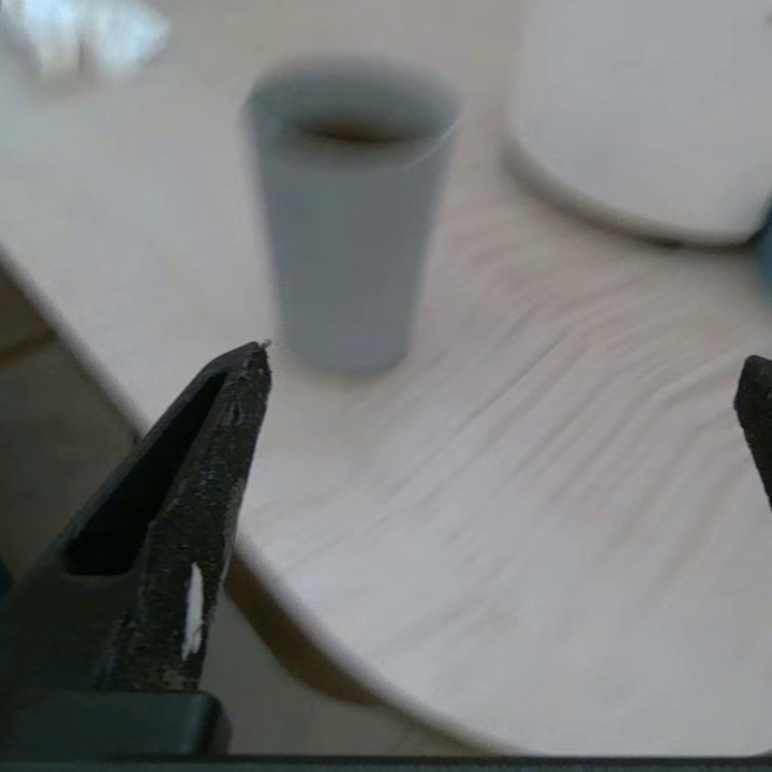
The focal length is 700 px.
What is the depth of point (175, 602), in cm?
8.4
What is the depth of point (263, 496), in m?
0.263
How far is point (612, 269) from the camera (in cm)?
39.5
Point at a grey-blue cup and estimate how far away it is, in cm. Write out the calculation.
Position in the image: (351, 116)
Edge pixels: (260, 194), (430, 231)
Size in the image = sqrt((430 - 260)**2 + (231 - 194)**2) = 174 px
Real size ~ 6.5 cm
Distance = focal length * real size / size in the image = 700 * 6.5 / 174 = 26.1 cm
